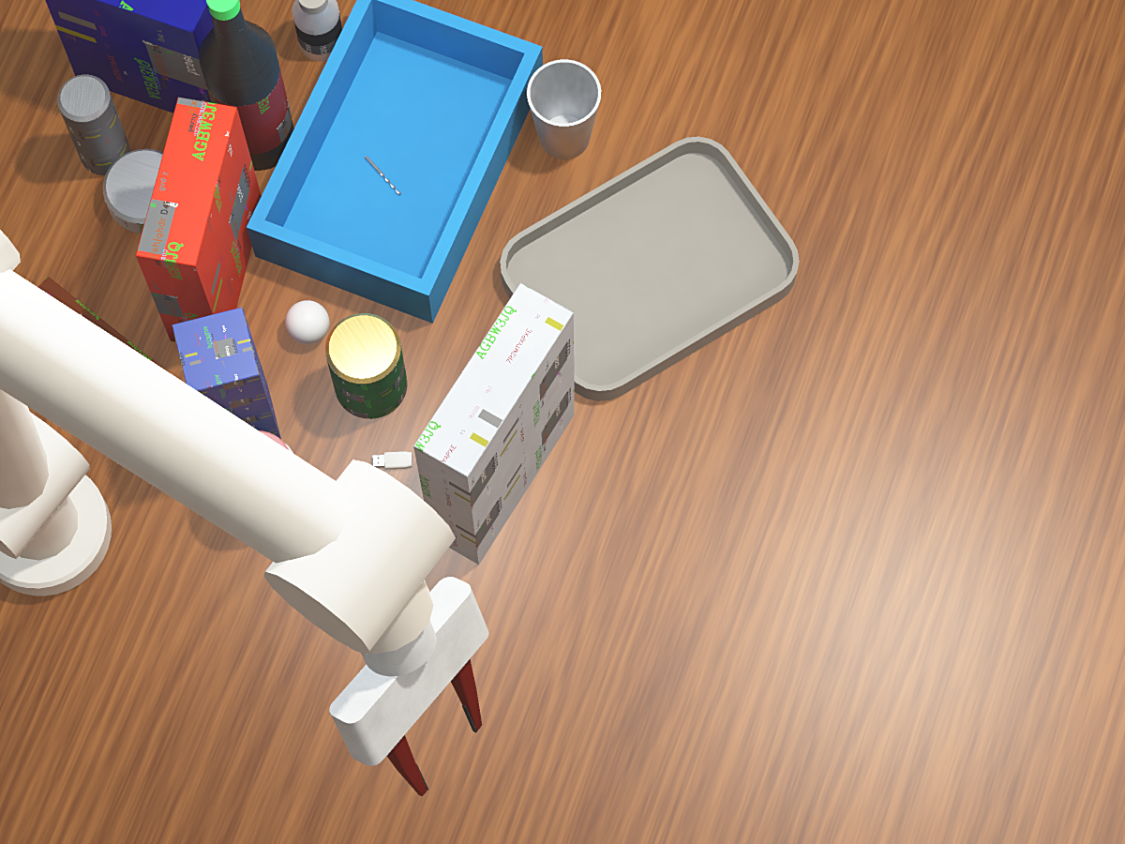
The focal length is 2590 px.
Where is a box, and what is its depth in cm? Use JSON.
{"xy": [226, 367], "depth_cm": 241.8}
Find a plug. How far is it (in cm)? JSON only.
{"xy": [393, 460], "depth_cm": 260.0}
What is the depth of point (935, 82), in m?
2.746
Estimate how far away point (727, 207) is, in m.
2.696
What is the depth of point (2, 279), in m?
1.846
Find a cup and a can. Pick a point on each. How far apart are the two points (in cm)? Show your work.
Cup: at (563, 106), depth ≈ 271.7 cm
Can: at (367, 366), depth ≈ 252.5 cm
Offset in the image plane ≈ 33.7 cm
Depth offset = 271.7 - 252.5 = 19.2 cm
Distance = √(offset in the image plane² + depth offset²) = √(33.7² + 19.2²) = 38.8 cm
